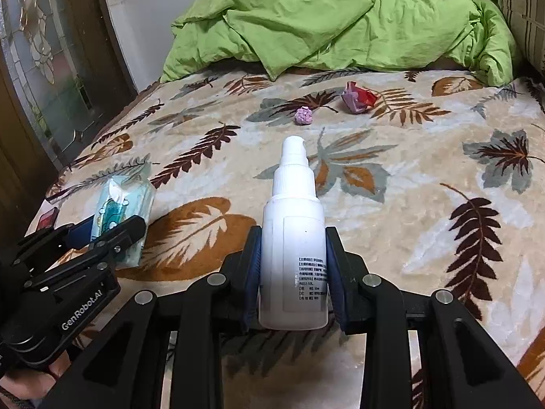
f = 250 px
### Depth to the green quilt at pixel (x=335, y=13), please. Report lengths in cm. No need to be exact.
51 centimetres

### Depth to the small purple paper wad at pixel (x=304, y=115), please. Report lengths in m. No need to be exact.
0.37 metres

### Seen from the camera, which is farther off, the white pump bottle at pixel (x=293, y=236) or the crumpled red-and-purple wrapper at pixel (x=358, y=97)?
the crumpled red-and-purple wrapper

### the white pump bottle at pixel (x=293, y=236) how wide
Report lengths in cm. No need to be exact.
3 centimetres

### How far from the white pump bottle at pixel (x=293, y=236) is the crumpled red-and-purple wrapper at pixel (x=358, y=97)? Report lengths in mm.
308 millimetres

